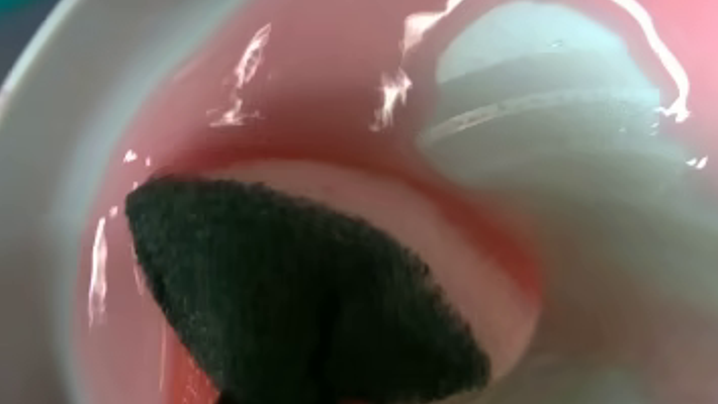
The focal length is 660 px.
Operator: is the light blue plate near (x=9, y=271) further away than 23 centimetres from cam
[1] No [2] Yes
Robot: 1
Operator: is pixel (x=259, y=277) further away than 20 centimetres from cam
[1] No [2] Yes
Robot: 1
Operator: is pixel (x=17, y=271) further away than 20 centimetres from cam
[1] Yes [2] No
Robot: 2
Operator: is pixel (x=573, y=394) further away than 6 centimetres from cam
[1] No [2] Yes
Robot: 2
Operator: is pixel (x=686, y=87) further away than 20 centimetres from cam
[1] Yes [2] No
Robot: 2
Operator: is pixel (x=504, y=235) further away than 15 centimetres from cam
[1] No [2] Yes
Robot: 1
